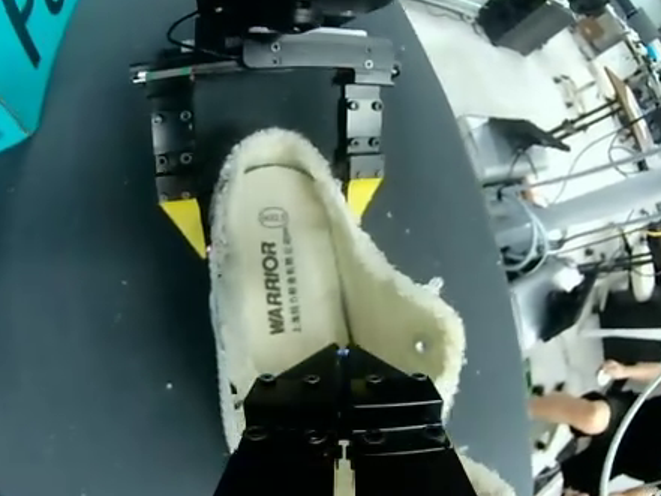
<question>how far away is point [567, 279] from the camera in this shot
Report lengths in cm. Answer in JSON.</question>
<answer>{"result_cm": 89.8}</answer>
<question>What depth does the camera see point [385, 122] at? Report lengths in cm. Answer in JSON.</question>
<answer>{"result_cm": 25.1}</answer>
<question>Find the distance between point [475, 87] and the camera. Report lengths in cm. Answer in JSON.</question>
<answer>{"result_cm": 139.1}</answer>
<question>What depth does the camera see point [574, 274] at? Report lengths in cm. Answer in JSON.</question>
<answer>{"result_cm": 89.0}</answer>
<question>In this picture, how far from the camera is point [459, 102]? Report lengths in cm. Answer in JSON.</question>
<answer>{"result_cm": 131.0}</answer>
<question>Is point [460, 56] further away from the camera than point [337, 327]? Answer in JSON.</question>
<answer>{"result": true}</answer>
